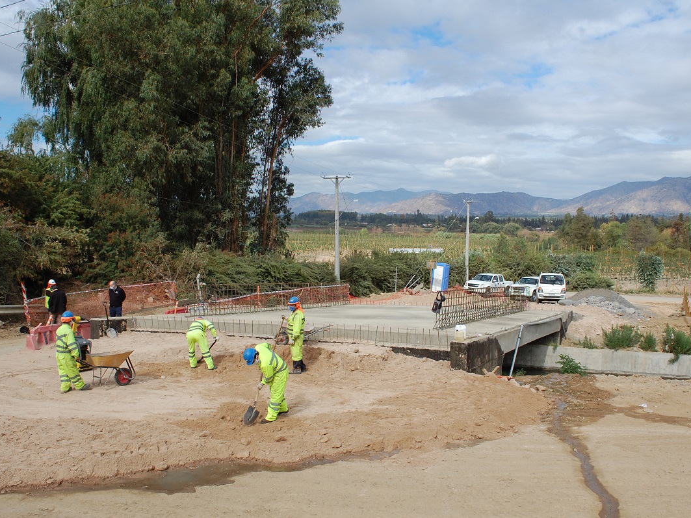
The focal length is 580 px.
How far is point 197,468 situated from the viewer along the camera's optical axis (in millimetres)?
7683

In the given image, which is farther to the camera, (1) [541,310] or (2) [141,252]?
(2) [141,252]

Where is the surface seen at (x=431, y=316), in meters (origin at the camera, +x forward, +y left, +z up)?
(19.70, -2.94, -1.98)

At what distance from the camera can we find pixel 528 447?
868 cm

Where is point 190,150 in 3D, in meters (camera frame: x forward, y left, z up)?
(28.41, 7.54, 5.30)

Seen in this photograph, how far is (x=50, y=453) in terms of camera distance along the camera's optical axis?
756cm

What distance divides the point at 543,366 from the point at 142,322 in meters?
12.7

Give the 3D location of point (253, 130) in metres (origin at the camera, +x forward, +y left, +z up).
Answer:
(34.02, 5.40, 7.54)

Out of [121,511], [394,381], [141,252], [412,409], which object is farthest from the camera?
[141,252]

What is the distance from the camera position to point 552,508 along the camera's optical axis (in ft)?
21.5

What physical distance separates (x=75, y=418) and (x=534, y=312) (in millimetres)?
16177

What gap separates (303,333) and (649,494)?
7427 mm

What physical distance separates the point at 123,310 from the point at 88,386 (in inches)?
430

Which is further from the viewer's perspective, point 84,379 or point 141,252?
point 141,252

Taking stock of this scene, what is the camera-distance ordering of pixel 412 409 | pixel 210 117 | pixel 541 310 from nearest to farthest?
pixel 412 409, pixel 541 310, pixel 210 117

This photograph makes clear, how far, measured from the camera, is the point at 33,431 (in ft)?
26.9

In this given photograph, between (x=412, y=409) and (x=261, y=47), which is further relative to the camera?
(x=261, y=47)

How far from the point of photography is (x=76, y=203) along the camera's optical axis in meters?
24.3

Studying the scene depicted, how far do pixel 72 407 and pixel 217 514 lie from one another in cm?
462

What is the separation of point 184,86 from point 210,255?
8.32 meters

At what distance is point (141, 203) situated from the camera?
90.5 ft

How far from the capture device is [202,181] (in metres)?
31.9

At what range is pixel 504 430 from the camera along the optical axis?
31.1 feet
